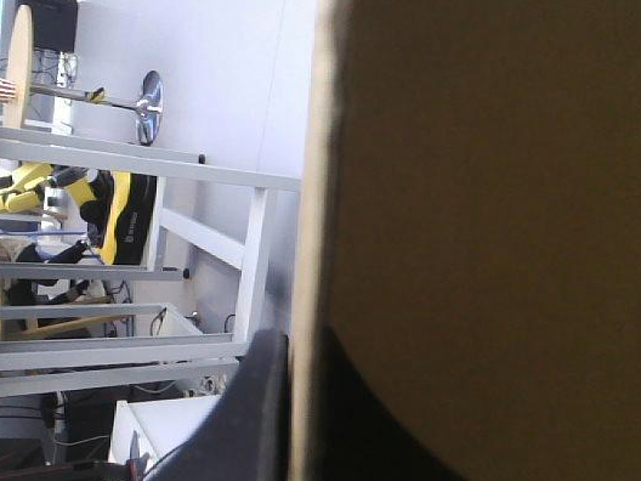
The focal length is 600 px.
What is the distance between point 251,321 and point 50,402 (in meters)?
0.803

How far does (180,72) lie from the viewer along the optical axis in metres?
2.947

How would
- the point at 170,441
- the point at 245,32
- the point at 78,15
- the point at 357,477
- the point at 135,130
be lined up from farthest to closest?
the point at 78,15 → the point at 135,130 → the point at 245,32 → the point at 170,441 → the point at 357,477

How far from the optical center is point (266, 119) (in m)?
2.155

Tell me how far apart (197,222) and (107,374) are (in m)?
0.830

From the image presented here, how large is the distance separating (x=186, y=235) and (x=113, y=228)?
0.749m

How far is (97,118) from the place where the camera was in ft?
14.198

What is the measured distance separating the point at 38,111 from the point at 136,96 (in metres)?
2.300

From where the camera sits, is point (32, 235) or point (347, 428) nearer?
point (347, 428)

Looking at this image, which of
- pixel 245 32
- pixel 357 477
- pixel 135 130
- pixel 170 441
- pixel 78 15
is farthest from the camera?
pixel 78 15

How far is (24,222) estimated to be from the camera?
4.319 m

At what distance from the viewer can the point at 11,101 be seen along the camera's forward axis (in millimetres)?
3079

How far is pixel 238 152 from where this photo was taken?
233.1 cm

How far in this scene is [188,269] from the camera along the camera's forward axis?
2838 mm

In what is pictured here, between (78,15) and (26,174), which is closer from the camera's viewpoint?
(26,174)

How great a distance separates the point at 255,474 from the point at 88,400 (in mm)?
2230

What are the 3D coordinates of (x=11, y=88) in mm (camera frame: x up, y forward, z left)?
(805, 3086, 1628)

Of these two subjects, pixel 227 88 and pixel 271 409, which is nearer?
pixel 271 409

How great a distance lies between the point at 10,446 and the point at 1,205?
1921 mm

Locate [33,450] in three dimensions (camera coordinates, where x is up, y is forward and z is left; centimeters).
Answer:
(-53.9, 155.0, 73.9)

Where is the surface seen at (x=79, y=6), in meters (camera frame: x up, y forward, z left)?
(2.028, 5.065, 2.086)

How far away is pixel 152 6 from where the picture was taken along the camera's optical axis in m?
3.410

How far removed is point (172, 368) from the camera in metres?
1.989
